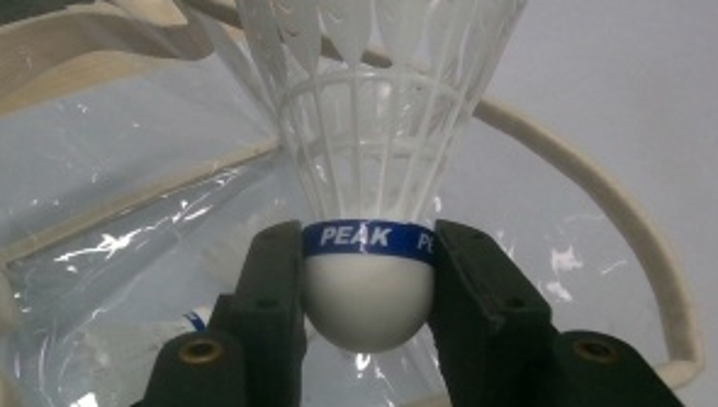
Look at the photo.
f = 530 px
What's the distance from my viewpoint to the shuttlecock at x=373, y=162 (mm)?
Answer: 96 mm
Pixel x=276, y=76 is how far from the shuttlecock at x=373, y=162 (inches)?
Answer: 0.9 in
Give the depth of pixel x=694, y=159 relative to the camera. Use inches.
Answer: 18.8 in
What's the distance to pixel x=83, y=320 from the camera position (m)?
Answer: 0.296 m
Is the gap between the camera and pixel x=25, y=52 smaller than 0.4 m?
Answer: Yes
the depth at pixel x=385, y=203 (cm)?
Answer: 9.7 cm
